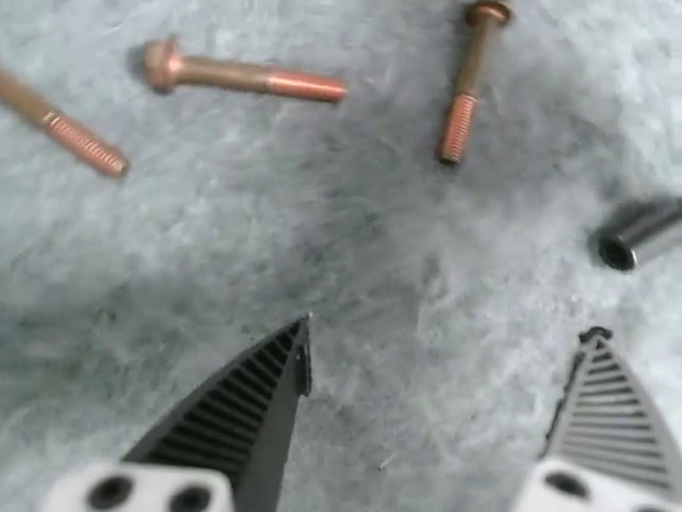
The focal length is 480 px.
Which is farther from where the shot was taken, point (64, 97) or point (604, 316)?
point (604, 316)

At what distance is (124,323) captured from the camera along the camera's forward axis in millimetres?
171

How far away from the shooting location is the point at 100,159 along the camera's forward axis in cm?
17.1

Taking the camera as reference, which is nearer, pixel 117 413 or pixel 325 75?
pixel 117 413

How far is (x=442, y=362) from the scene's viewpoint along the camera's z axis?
0.186m

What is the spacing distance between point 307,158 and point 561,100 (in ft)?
0.376

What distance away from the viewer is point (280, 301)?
0.180 m

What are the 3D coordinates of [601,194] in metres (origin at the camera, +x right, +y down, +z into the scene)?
(0.111, -0.026, 0.207)

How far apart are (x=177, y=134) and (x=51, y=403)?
104 mm

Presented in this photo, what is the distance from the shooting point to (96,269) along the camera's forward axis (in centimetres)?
17.2

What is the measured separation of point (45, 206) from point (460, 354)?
163mm

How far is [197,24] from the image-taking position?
0.190m

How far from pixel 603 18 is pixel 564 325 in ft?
0.465

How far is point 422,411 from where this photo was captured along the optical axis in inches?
7.16

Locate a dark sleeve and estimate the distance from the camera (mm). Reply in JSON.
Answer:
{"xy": [639, 234], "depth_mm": 193}

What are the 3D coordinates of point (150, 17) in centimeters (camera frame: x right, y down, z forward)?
(-7.4, -9.2, 18.8)

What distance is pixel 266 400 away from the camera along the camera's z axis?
0.101 metres
